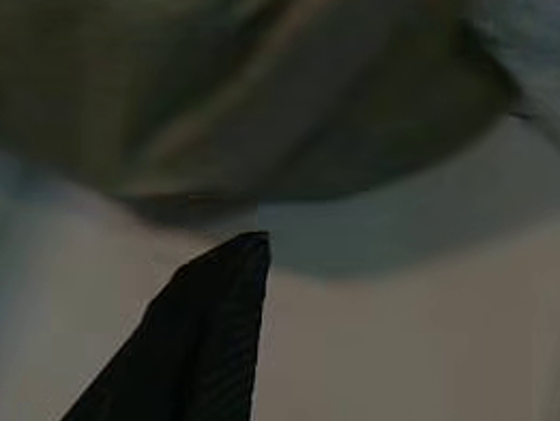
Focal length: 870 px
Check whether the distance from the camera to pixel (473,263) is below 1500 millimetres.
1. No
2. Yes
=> 2
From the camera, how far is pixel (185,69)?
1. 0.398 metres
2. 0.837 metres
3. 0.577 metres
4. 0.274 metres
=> 3
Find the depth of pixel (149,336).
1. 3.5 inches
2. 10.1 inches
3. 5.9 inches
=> 1
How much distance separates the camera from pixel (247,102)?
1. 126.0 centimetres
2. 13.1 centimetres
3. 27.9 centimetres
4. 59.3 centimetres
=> 4
